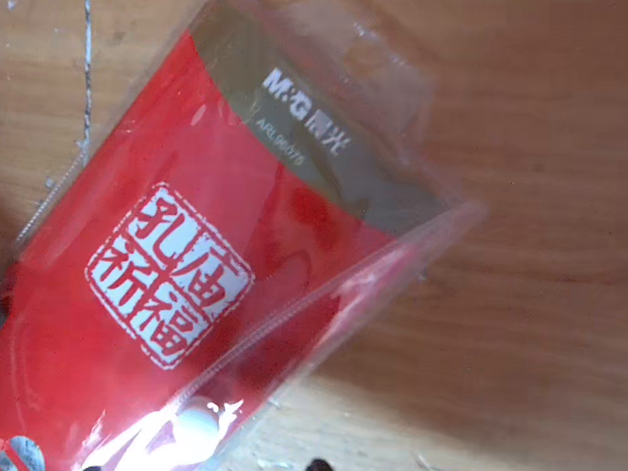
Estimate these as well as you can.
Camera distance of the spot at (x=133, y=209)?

The depth is 0.117 m.

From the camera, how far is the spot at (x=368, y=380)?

I'd estimate 0.125 m.

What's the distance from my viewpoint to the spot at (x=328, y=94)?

0.118 m or so.

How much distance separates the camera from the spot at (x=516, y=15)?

0.118 m from the camera.

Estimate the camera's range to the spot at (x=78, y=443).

Roughly 0.122 m from the viewpoint.

